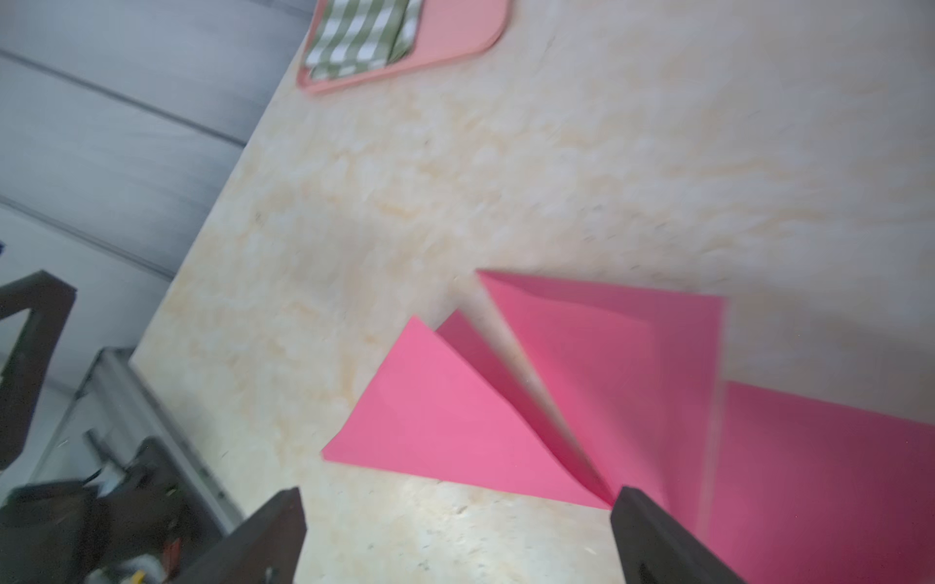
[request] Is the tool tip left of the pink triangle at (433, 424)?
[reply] nope
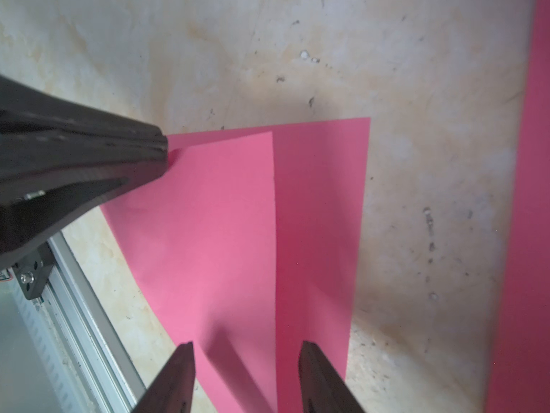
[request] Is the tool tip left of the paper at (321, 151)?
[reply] yep
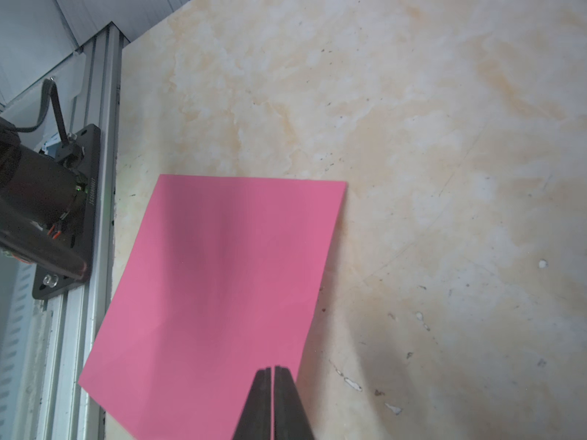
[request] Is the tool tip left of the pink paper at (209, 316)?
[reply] nope
